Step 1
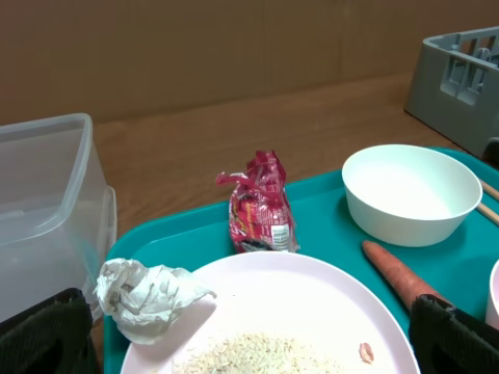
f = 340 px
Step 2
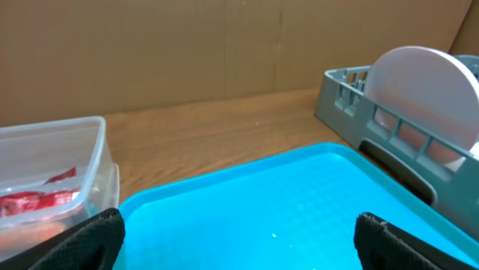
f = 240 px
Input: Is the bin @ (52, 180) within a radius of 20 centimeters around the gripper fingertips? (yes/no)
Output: No
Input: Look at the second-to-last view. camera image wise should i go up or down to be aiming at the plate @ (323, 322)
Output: In my own camera frame, to point at the plate @ (323, 322) I have to go down.
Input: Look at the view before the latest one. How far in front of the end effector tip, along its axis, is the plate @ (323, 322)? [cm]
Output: Projected onto the approach axis, the distance from the fingertips to the plate @ (323, 322) comes to 10.7 centimeters.
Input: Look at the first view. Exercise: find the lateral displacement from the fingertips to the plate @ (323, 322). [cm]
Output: With respect to the gripper tips, the lateral displacement of the plate @ (323, 322) is 5.3 centimeters right.
